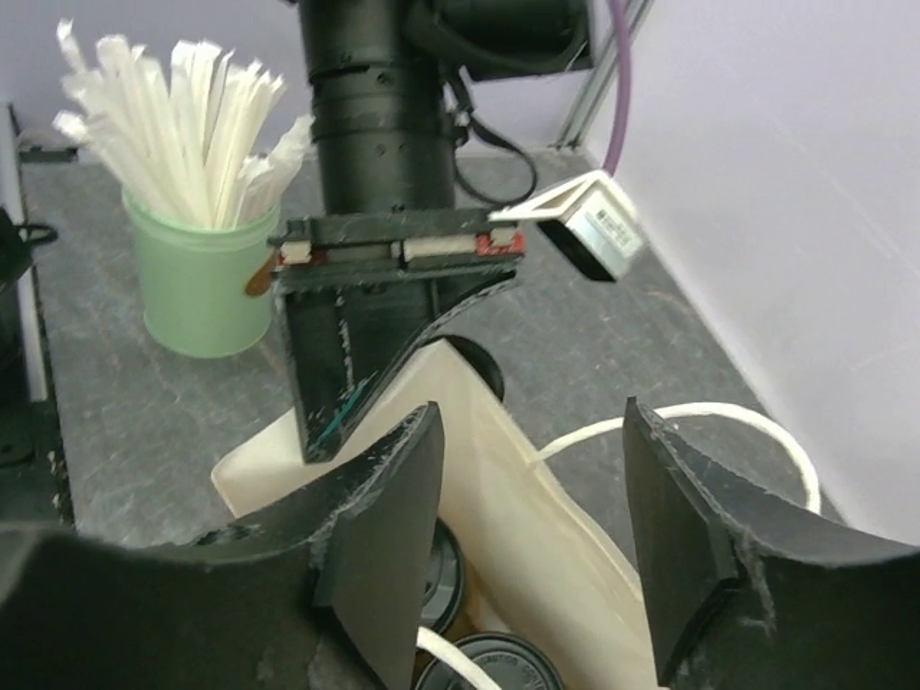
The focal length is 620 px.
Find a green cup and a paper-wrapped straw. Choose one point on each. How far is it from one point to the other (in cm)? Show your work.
Green cup: at (197, 265), depth ≈ 46.6 cm
Paper-wrapped straw: at (167, 130), depth ≈ 44.7 cm
Gap in the image plane ≈ 9.6 cm
Depth gap = 46.6 - 44.7 = 1.9 cm
Distance = √(gap in the image plane² + depth gap²) = √(9.6² + 1.9²) = 9.8 cm
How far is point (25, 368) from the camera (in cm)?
48.4
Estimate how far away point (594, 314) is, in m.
0.769
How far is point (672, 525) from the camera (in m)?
0.094
